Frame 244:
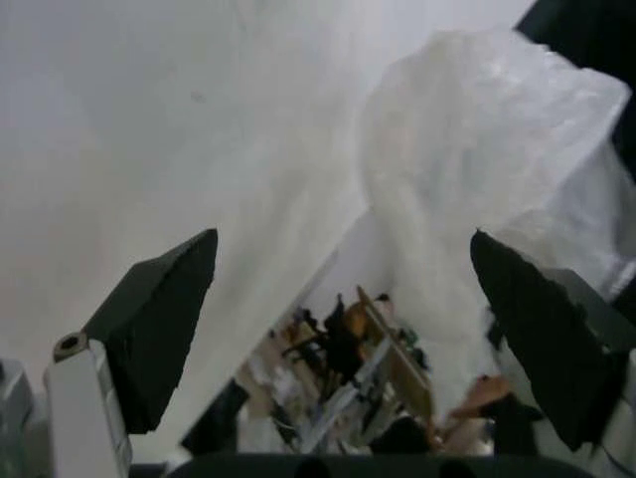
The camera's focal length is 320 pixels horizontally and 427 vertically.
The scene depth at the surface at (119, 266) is 40.8 centimetres.
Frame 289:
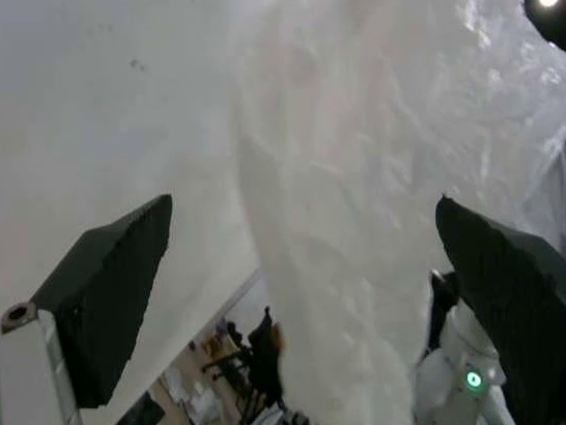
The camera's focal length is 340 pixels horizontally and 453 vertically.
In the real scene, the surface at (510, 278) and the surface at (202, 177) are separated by 44.6 centimetres, point to point.
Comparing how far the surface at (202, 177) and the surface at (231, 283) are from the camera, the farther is the surface at (231, 283).
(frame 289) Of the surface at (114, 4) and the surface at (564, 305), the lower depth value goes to the surface at (564, 305).
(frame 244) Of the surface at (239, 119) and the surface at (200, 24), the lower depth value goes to the surface at (200, 24).
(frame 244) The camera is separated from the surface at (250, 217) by 53.0 centimetres.
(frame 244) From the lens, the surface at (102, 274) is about 39.6 centimetres away.
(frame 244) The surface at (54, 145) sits 30.0 centimetres from the camera.
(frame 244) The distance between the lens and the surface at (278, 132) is 48.4 centimetres.
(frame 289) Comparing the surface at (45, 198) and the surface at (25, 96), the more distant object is the surface at (45, 198).
